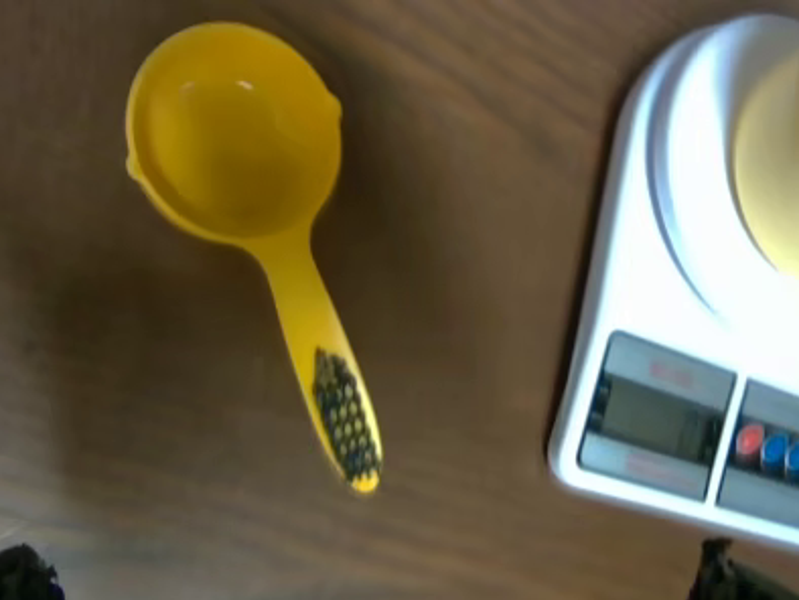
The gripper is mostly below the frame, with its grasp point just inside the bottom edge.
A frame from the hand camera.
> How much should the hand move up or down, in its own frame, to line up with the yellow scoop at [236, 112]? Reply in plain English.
It's 51 mm up.
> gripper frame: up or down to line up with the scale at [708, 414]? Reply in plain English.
Move down.
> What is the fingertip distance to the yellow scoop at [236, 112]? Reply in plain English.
roughly 179 mm
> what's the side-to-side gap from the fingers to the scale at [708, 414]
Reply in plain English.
It's 136 mm to the right.
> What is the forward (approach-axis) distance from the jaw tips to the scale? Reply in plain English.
Estimated 163 mm.
